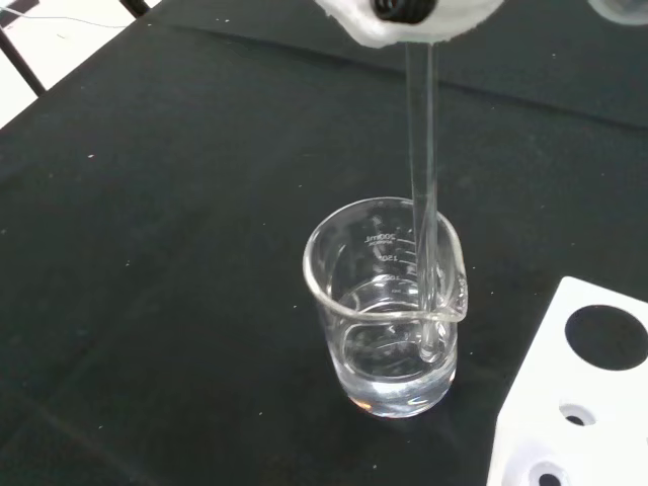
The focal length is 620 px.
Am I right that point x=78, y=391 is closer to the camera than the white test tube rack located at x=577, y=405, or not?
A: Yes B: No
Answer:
B
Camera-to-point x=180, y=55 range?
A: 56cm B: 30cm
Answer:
A
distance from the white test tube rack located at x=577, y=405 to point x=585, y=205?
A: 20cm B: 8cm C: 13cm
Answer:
A
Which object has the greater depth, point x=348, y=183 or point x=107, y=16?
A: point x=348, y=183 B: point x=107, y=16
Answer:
B
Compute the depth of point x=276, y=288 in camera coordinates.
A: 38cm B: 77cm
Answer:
A
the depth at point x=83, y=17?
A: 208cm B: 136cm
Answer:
A
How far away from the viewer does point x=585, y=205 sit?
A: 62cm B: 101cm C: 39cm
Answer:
C
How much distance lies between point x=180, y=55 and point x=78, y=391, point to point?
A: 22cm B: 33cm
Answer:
B
